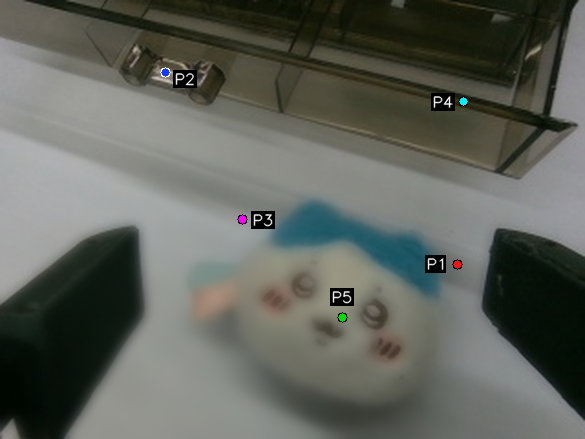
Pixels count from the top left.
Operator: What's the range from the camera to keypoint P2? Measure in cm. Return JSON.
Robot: {"result_cm": 12.6}
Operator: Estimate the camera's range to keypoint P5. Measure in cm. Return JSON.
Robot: {"result_cm": 10.7}
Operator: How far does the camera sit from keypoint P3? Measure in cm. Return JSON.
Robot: {"result_cm": 16.0}
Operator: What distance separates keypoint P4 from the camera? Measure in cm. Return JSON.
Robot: {"result_cm": 10.2}
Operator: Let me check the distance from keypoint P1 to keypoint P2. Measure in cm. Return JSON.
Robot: {"result_cm": 12.2}
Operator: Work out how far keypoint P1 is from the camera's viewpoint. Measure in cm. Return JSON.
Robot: {"result_cm": 14.9}
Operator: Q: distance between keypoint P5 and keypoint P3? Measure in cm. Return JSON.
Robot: {"result_cm": 6.8}
